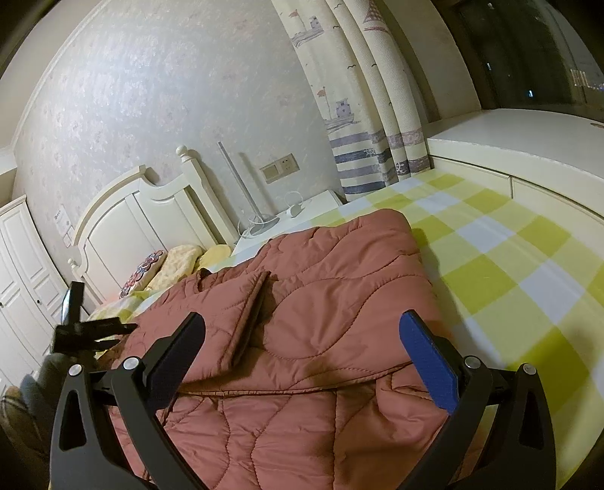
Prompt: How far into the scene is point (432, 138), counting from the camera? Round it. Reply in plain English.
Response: Looks like 15 inches.

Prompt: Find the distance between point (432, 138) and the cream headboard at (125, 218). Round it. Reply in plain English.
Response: Best guess: 62 inches.

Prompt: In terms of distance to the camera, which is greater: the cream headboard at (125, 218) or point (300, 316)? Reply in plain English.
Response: The cream headboard at (125, 218), it's more distant.

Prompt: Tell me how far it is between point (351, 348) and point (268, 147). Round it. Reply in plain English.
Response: My estimate is 43 inches.

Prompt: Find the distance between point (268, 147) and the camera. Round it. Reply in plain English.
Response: 42 inches from the camera.

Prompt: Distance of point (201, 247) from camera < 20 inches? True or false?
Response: False

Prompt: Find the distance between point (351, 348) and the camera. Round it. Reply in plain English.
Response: 6 inches.

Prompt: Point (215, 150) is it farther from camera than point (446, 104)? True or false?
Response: True

